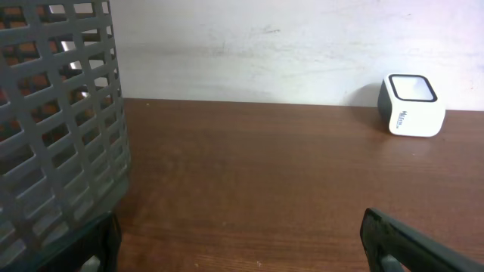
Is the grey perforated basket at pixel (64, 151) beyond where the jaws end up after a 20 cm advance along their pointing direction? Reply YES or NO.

NO

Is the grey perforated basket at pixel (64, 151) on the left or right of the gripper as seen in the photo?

left

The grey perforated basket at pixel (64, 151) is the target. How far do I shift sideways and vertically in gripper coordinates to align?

17.3 cm left; 4.5 cm down

